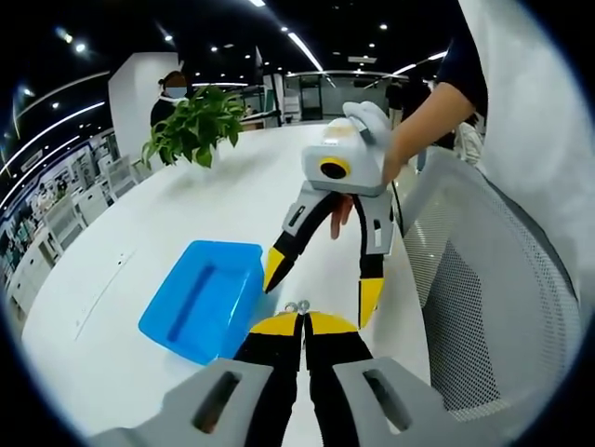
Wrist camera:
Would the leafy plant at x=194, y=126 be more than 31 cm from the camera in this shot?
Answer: yes
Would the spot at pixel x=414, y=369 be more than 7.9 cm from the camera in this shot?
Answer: yes
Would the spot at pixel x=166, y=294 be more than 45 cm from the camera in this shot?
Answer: no
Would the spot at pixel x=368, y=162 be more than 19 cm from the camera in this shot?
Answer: no
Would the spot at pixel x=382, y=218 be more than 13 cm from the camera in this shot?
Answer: yes
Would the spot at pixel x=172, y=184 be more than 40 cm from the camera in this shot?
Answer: yes
